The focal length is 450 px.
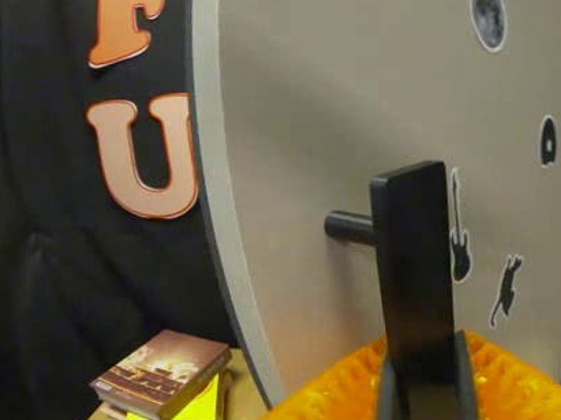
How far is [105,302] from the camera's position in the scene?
3.980 feet

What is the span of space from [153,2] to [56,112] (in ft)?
1.42

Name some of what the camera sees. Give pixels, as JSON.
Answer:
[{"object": "shoe cabinet door", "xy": [369, 94]}]

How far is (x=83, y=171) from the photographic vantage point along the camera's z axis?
3.651 feet

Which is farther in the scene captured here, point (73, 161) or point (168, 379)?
point (73, 161)

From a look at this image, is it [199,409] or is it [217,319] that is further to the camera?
[217,319]

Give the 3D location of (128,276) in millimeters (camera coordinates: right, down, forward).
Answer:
(-420, 208, 1156)

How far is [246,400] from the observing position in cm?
82.2

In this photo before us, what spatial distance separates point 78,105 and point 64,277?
0.56m

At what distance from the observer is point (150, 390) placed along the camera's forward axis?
2.371ft

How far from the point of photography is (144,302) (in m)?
1.17

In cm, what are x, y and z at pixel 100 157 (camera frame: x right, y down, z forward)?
(-47.3, -13.1, 108.2)

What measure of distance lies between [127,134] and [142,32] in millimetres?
274

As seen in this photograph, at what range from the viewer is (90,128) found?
3.516 ft

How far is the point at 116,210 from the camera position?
1108mm

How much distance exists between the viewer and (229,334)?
110.0 centimetres

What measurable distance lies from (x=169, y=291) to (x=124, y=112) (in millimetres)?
505
